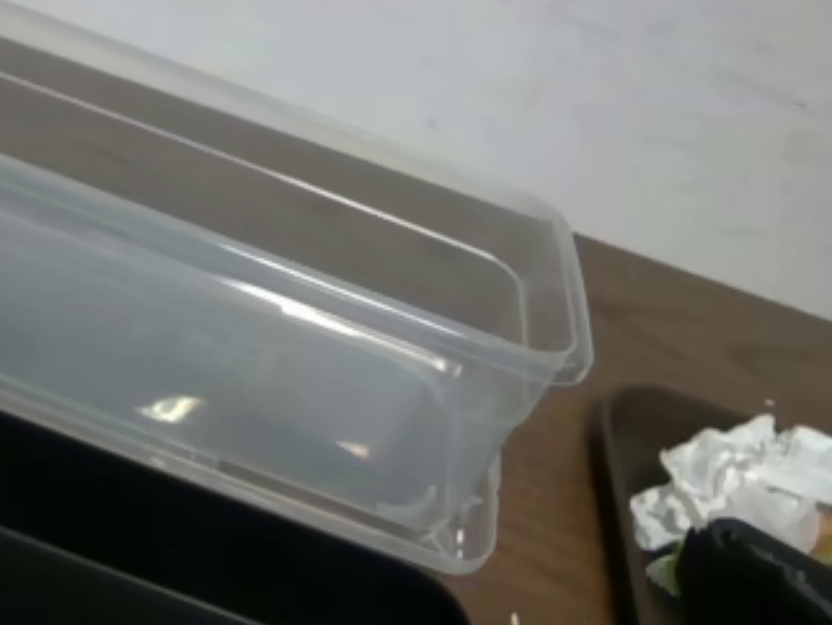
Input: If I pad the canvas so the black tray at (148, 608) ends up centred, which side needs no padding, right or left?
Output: right
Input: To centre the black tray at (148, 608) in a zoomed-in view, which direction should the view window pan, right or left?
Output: left
